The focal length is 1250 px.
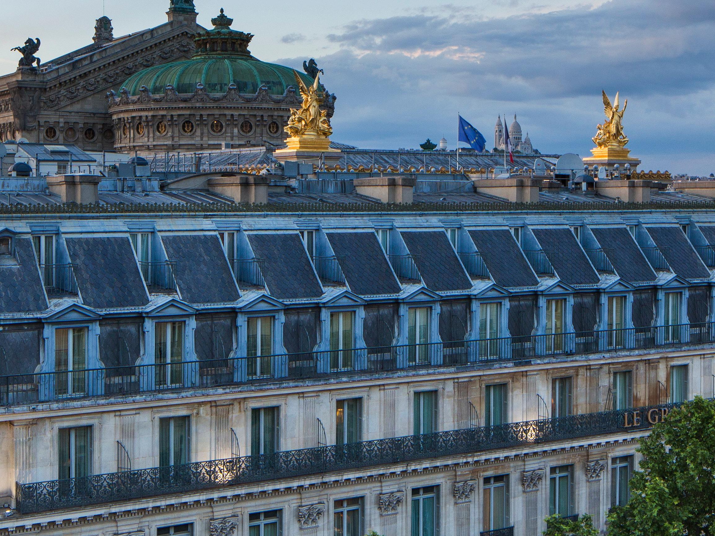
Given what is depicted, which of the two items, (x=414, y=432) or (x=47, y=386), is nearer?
(x=47, y=386)

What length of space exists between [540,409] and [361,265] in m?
9.56

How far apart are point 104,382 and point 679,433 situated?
1934cm

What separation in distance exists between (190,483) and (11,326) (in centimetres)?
777

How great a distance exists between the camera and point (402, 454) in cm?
4508

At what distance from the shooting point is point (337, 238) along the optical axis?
153 feet

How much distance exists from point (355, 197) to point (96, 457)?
60.3ft

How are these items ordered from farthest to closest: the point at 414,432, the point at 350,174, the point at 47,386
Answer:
the point at 350,174
the point at 414,432
the point at 47,386

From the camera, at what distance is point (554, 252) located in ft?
170

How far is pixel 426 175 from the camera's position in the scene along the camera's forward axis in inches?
2599

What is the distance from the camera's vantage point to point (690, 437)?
43.0 meters

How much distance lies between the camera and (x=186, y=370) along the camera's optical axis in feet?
135

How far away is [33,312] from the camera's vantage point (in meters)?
38.7

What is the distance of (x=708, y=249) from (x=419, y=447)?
61.5ft

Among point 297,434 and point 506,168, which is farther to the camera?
point 506,168

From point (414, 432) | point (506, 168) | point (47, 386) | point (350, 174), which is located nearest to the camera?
point (47, 386)

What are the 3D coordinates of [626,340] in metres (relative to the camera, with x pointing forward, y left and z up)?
(52.30, -10.96, -2.95)

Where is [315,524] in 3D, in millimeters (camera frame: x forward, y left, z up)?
(43406, 1465, -8847)

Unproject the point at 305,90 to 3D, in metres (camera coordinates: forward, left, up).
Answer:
(61.34, 2.56, 8.71)

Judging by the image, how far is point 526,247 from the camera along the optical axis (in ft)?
169

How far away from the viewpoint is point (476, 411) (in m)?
47.8

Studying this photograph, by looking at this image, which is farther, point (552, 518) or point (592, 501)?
point (592, 501)

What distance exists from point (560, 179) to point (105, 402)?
32.1m
